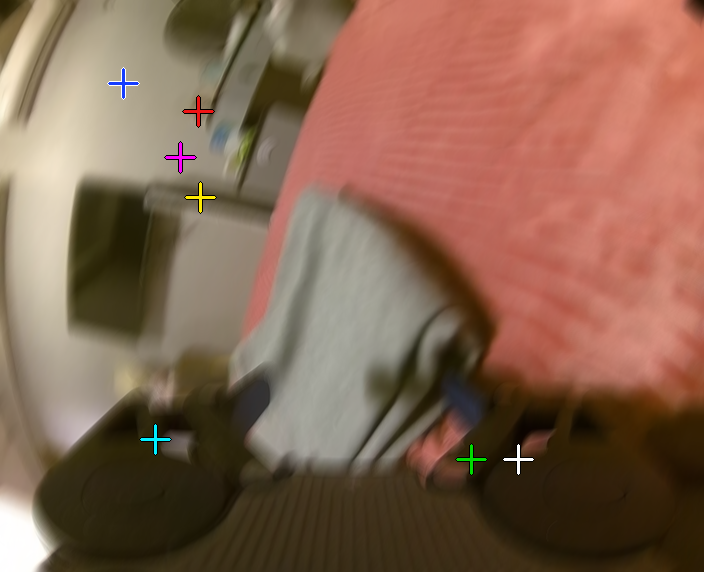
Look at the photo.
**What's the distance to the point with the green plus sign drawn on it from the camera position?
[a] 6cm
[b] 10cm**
a

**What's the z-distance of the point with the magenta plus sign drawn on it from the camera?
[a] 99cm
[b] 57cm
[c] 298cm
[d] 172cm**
d

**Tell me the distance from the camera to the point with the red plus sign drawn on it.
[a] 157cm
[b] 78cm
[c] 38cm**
a

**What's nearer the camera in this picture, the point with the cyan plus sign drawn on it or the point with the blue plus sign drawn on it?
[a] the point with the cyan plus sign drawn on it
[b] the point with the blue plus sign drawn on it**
a

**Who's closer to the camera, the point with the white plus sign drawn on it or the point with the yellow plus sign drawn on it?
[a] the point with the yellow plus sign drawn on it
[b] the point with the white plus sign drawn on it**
b

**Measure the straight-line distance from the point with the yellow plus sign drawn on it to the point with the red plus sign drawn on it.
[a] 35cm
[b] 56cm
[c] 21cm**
b

